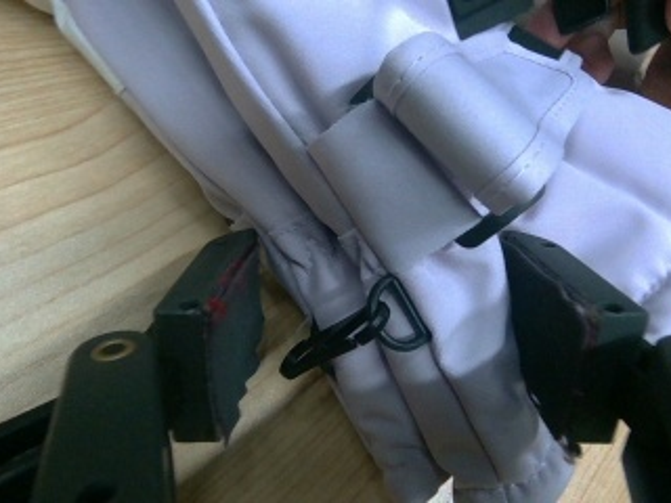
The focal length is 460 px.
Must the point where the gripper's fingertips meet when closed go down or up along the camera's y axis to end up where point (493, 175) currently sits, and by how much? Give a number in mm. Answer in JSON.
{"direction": "up", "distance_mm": 19}

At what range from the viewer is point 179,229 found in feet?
0.354

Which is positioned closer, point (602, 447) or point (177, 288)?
point (177, 288)

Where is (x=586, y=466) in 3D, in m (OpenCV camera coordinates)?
(0.067, 0.058, 0.122)

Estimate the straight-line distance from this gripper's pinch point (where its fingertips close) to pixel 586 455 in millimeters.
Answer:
77

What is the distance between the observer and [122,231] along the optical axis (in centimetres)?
10.3

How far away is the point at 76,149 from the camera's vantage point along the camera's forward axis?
0.351 feet

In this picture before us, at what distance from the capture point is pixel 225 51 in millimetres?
89

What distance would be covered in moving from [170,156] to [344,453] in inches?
3.29

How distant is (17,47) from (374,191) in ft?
0.328

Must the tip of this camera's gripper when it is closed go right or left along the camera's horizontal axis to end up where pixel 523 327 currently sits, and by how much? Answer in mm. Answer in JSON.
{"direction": "right", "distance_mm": 23}

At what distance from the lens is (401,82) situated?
0.257 ft

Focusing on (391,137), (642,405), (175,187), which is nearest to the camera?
(642,405)

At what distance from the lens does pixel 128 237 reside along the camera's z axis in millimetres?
103

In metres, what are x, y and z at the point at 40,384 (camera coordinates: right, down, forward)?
(-0.056, 0.025, 0.085)

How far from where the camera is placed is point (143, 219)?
0.347 ft

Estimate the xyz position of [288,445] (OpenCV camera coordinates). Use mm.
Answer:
(-10, 41, 97)

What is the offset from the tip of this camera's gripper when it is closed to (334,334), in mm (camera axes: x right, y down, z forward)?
(-10, 10, -20)

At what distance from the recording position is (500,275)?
85 millimetres

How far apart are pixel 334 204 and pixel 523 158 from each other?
0.036 m

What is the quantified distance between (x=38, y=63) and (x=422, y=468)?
0.133 metres

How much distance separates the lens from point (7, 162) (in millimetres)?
100

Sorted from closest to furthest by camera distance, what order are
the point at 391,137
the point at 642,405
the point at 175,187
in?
the point at 642,405, the point at 391,137, the point at 175,187

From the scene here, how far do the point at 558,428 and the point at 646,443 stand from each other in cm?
1.3

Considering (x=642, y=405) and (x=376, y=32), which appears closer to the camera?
(x=642, y=405)

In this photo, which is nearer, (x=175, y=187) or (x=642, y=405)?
(x=642, y=405)

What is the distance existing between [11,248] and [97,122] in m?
0.038
